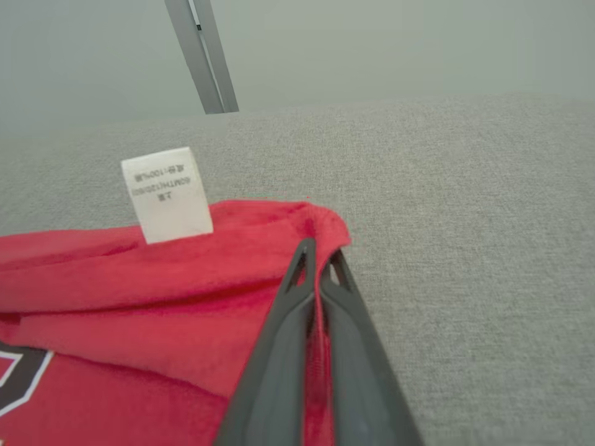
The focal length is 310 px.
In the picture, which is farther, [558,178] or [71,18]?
[71,18]

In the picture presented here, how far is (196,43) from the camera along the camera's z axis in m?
0.572

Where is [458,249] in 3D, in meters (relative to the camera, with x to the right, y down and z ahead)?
(0.089, 0.015, 0.166)

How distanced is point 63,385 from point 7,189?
0.228 metres

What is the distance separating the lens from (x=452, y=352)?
5.10 inches

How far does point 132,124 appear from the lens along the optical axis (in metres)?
0.348

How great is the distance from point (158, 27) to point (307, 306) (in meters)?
0.664

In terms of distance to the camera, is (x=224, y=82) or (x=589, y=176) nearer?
(x=589, y=176)

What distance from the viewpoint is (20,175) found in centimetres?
28.5

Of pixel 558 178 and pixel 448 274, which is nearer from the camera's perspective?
pixel 448 274

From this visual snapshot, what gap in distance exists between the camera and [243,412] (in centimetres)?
5.3

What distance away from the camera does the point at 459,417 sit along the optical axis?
0.113m

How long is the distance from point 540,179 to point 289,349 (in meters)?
0.223

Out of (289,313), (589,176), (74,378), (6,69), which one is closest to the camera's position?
(289,313)

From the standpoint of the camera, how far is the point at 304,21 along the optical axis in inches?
20.85

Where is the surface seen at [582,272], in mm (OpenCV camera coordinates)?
(146, 25, 148)

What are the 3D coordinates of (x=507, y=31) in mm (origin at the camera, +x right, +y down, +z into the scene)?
(366, -333, 505)

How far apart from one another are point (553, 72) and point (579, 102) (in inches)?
13.90

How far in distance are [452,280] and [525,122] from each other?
205 mm

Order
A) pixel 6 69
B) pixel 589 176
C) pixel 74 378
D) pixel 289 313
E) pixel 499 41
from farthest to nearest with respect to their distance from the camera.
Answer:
1. pixel 6 69
2. pixel 499 41
3. pixel 589 176
4. pixel 74 378
5. pixel 289 313

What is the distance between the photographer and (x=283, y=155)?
0.255 metres

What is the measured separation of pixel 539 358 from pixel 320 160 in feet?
0.594

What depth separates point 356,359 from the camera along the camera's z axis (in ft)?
0.203
